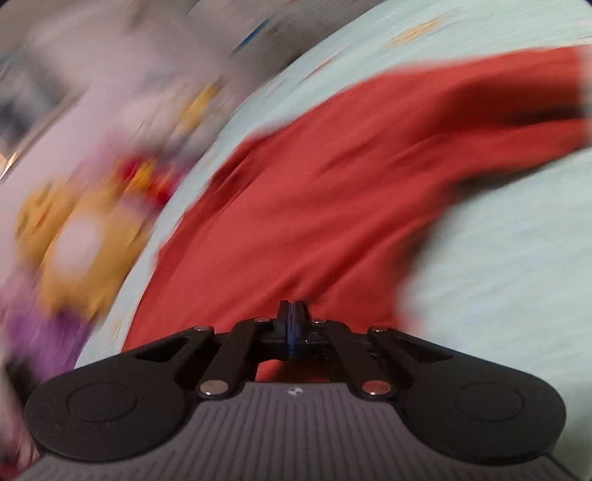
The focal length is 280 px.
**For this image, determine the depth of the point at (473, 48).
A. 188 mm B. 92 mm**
A.

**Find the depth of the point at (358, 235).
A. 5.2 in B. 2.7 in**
A.

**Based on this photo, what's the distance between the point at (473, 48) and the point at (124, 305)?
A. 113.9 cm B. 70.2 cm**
B.

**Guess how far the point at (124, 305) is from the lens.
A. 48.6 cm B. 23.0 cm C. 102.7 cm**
A.

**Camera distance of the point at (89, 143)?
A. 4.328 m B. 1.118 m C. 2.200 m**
B.

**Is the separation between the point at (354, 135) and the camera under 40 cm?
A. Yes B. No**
A.

